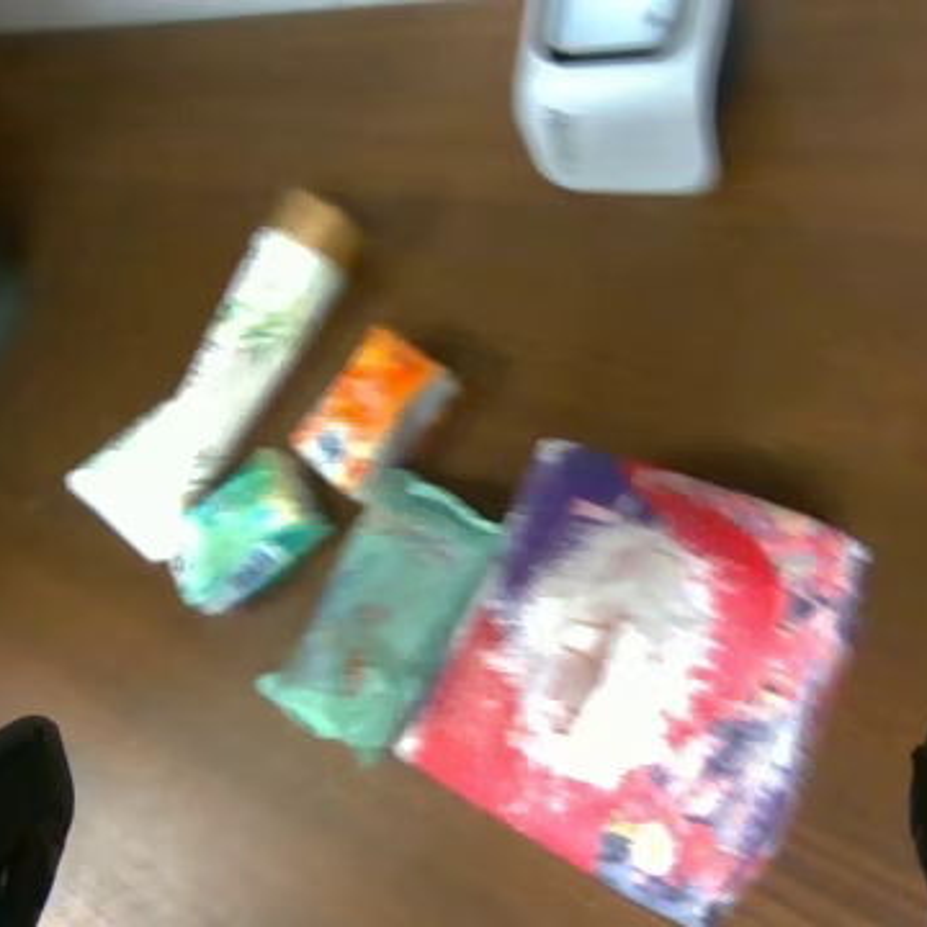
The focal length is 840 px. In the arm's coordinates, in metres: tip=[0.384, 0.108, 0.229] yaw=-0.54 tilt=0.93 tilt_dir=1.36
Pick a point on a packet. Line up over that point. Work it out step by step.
Packet: at (421, 549)
Spot straight below the gripper: (727, 815)
Error right in the picture ≈ -0.116 m
Error up in the picture ≈ 0.104 m
Picture right, in the arm's axes = (cos(yaw), sin(yaw)) = (cos(-0.54), sin(-0.54)) = (0.858, -0.514)
Picture up, in the arm's axes = (-sin(yaw), cos(yaw)) = (0.514, 0.858)
Move = error right × picture right + error up × picture up = -0.116 × (0.858, -0.514) + 0.104 × (0.514, 0.858) = (-0.046, 0.149) m
Target = tip + move = (0.384, 0.108) + (-0.046, 0.149) = (0.338, 0.257) m
Length of the move = √((-0.046)² + 0.149²) = 0.156 m
Lined up before moving (within 0.02 m)? 0.156 ≥ 0.02, so no
